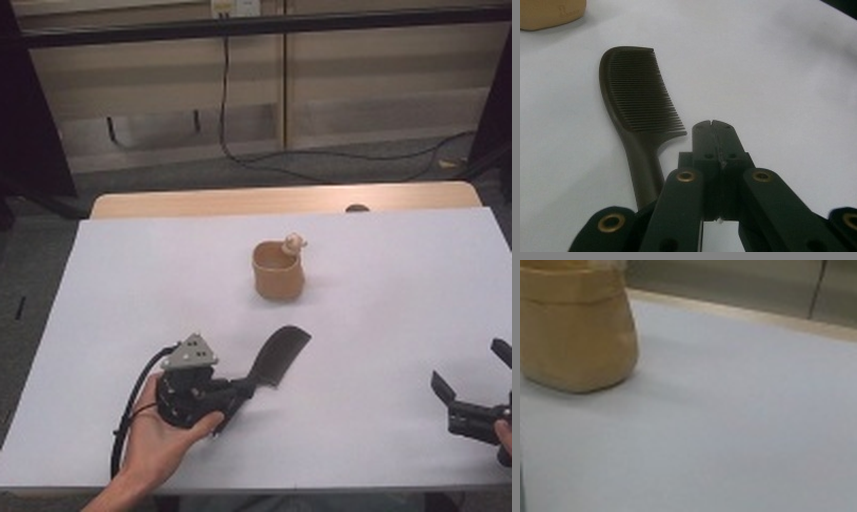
Pixel (835,440) closer than 10 centimeters to the lens?
=> no
So how far away from us is pixel (650,318) in this picture?
=> 50.2 centimeters
Is the gap between the camera and pixel (573,458) smaller than 10 centimeters?
=> no
I'd like the distance from the camera to pixel (570,388).
=> 35.6 centimeters
